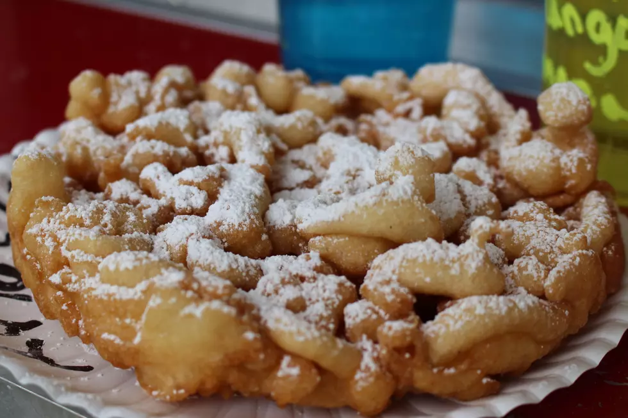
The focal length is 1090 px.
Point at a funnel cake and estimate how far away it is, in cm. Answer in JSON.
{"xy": [316, 231], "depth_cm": 32.4}
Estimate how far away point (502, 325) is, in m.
0.302
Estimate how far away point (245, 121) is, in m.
0.380
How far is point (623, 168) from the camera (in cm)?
43.2
